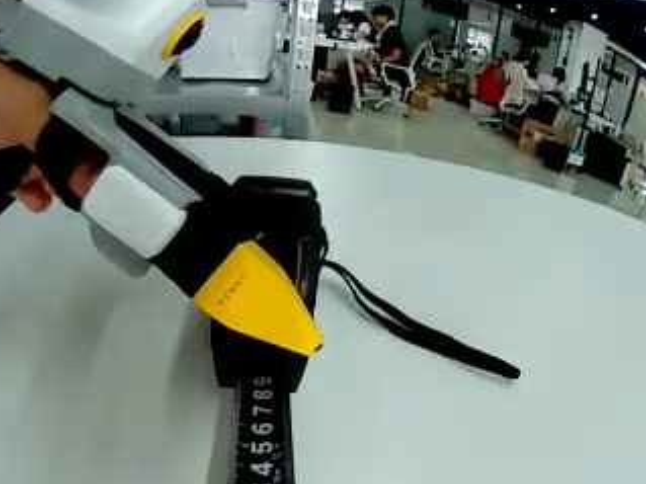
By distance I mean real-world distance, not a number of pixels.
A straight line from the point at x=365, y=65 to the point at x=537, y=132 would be 183 centimetres long.
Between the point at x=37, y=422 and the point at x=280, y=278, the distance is 13 centimetres.
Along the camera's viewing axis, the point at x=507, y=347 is 25 centimetres out.
